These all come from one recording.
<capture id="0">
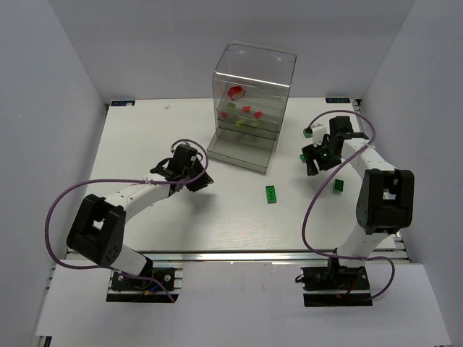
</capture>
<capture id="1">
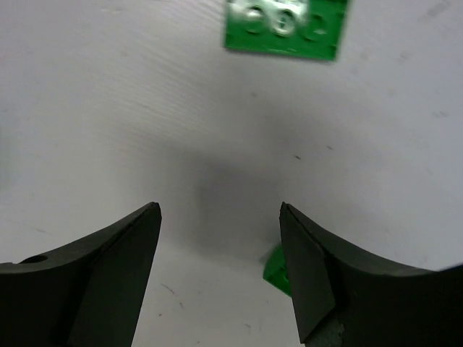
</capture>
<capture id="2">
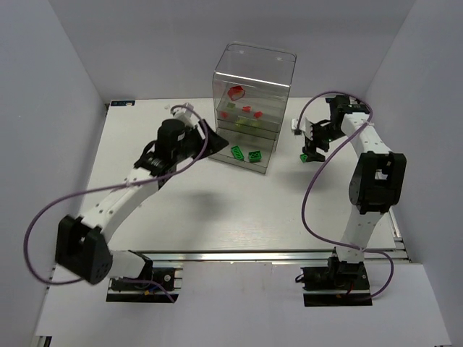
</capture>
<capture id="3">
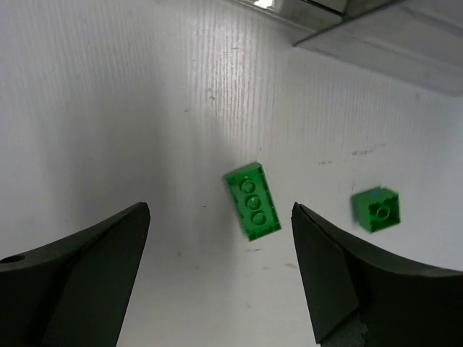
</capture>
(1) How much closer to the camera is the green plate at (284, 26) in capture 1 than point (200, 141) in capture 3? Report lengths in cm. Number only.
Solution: 8.0
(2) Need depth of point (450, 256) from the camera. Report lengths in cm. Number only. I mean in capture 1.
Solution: 22.2
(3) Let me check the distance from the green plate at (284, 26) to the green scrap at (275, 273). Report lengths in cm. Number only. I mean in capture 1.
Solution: 16.1
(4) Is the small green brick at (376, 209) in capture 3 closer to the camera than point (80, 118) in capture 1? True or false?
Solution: False.
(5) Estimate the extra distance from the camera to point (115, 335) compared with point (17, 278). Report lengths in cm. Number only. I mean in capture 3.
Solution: 5.0
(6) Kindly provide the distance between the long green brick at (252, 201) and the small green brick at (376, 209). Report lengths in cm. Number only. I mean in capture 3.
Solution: 11.3
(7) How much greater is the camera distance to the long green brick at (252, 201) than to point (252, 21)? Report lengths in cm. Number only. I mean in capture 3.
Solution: 3.5
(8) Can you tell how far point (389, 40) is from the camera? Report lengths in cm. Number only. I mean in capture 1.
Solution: 15.9
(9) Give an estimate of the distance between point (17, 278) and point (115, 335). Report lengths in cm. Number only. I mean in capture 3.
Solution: 6.4
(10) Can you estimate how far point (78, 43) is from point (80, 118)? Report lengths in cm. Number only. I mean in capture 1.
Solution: 4.6
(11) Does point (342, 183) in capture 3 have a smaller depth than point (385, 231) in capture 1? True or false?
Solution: False.
